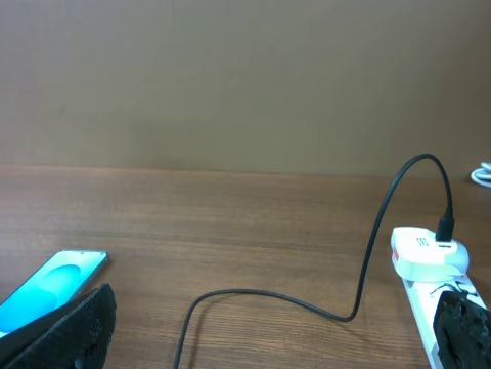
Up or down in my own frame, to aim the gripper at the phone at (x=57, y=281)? Move the gripper down.
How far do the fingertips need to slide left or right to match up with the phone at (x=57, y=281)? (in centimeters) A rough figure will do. My estimate is 24 cm left.
